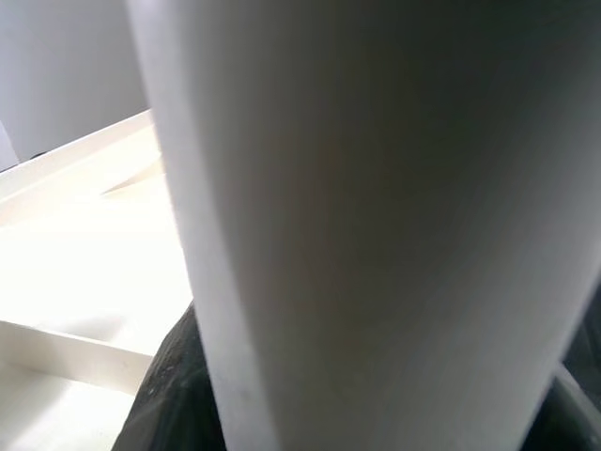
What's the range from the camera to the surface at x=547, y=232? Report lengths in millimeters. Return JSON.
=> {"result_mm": 52}
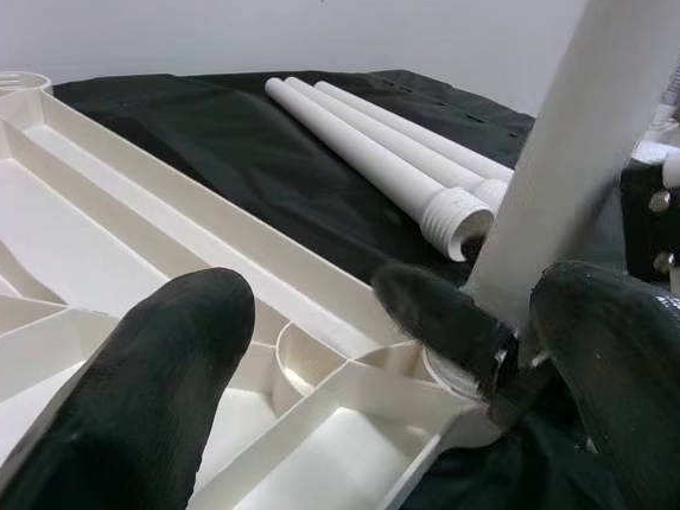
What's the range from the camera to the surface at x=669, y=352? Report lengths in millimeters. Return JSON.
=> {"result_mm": 63}
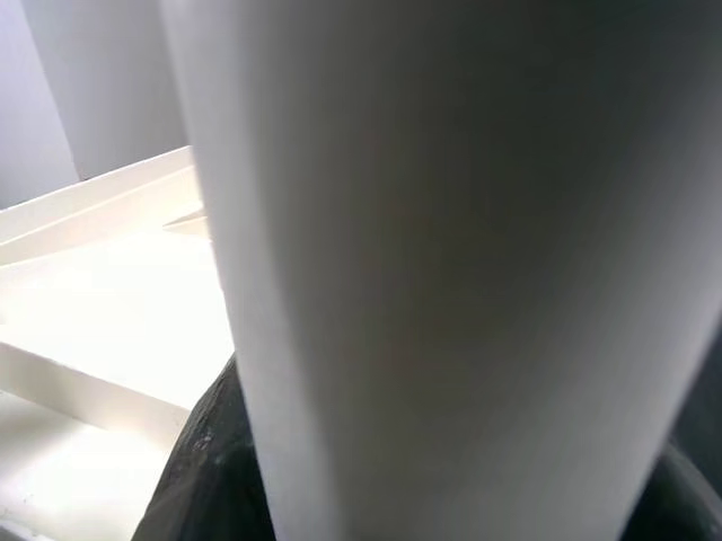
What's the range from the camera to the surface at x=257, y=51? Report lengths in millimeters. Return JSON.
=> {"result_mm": 47}
